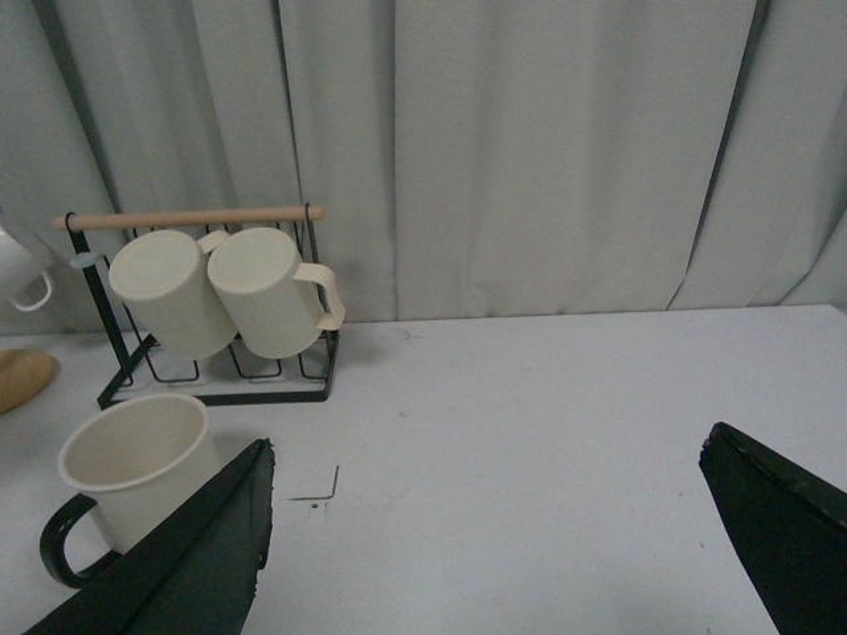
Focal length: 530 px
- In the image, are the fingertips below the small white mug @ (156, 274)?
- yes
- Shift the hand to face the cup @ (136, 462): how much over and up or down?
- left by 0.229m and down by 0.224m
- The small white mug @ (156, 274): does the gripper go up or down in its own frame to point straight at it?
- down
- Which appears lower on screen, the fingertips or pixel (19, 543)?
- pixel (19, 543)
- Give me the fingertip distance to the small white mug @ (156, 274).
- approximately 0.400m
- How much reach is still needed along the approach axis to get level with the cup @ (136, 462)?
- approximately 0.218m
